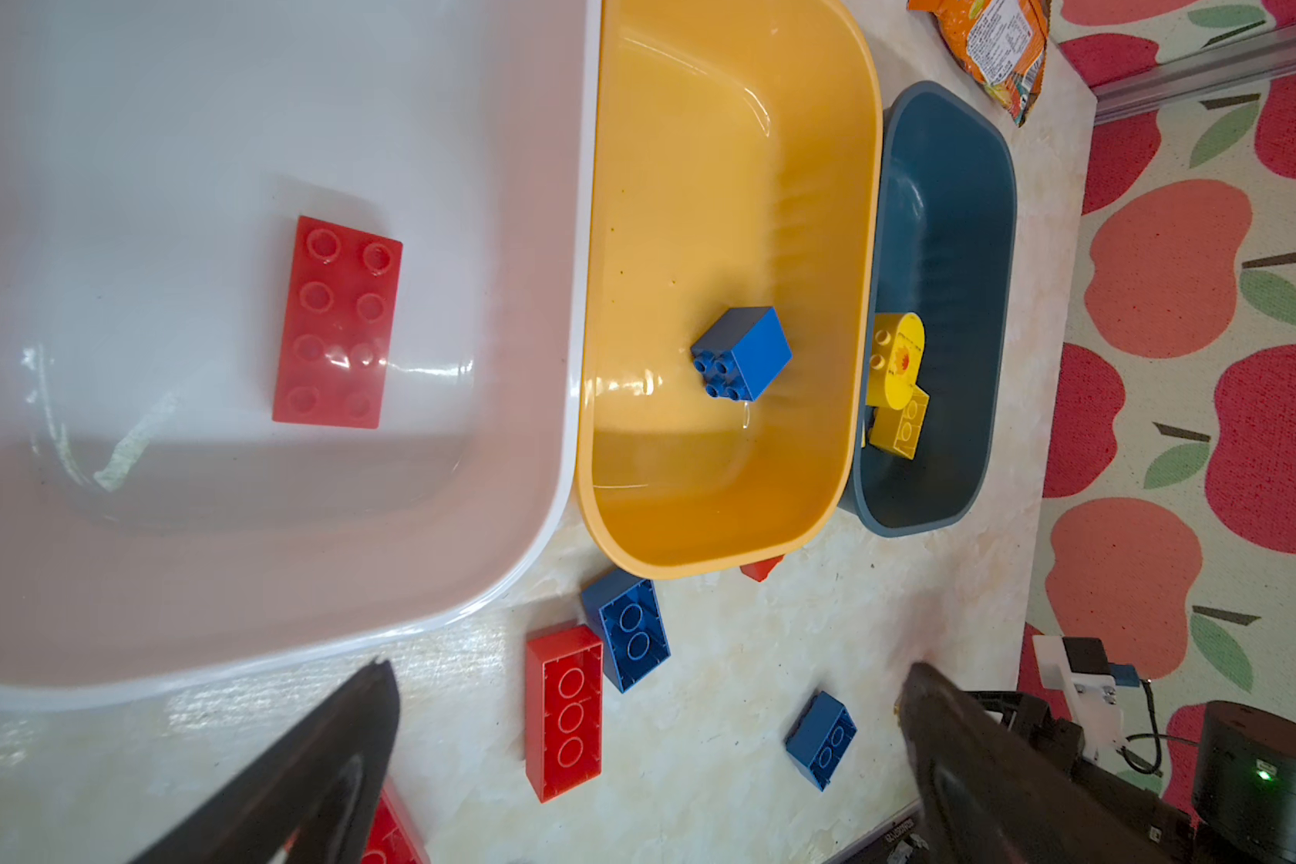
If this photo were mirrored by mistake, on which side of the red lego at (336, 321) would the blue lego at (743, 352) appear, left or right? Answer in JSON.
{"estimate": "left"}

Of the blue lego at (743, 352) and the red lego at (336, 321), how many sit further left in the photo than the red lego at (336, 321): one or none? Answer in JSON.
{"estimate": "none"}

